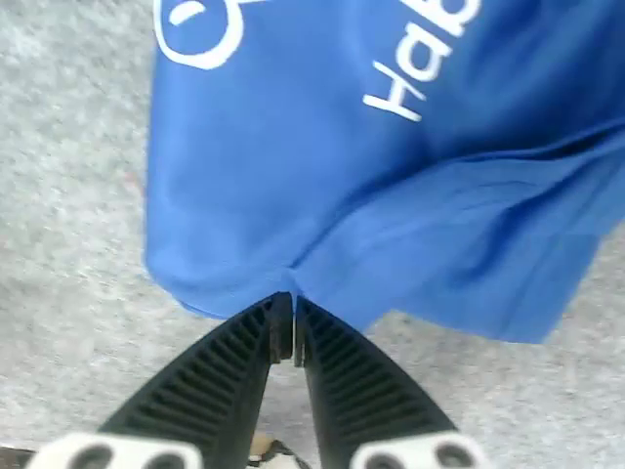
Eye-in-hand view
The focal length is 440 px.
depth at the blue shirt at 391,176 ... 0.177 meters
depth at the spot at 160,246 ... 0.192 meters
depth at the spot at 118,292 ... 0.217 meters
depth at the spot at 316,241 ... 0.191 meters
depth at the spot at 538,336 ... 0.210 meters
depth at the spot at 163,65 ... 0.159 meters
